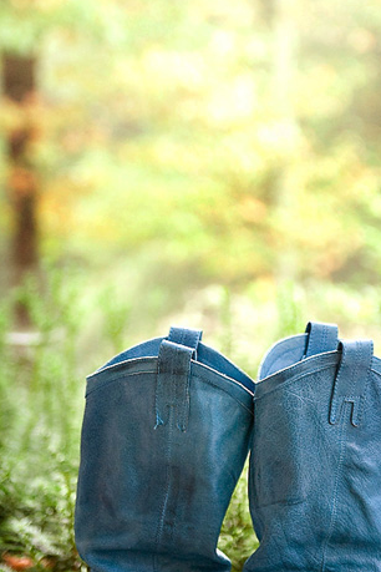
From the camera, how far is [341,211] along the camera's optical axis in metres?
6.50

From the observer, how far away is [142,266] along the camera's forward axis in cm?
681

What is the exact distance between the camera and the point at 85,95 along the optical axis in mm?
6493

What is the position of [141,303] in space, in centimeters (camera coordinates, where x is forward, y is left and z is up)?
(687, 37, -13)

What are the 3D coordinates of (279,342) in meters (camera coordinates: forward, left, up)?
(1.02, -0.10, -0.06)

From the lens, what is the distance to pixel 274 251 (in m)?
6.47

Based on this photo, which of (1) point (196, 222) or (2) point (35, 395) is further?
(1) point (196, 222)

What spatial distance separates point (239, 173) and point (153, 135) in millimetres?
707

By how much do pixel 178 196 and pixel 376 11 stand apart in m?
2.26

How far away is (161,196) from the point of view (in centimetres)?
630

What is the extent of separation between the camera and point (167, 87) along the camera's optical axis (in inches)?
245

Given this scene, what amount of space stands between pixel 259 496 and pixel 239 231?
5.53m

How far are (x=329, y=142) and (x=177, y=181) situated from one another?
1.36 m

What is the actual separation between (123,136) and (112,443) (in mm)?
6116

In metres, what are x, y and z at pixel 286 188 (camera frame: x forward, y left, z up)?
(6.46, -0.69, 0.69)

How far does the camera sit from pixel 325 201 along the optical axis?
6.47 meters

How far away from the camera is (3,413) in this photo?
6.65 feet

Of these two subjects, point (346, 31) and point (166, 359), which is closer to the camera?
point (166, 359)

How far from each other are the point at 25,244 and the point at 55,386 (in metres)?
4.35

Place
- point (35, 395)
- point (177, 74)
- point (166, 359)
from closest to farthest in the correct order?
point (166, 359) → point (35, 395) → point (177, 74)

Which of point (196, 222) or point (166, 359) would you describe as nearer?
point (166, 359)

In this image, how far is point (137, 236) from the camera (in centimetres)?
639

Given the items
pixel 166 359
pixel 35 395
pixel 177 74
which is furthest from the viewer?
pixel 177 74
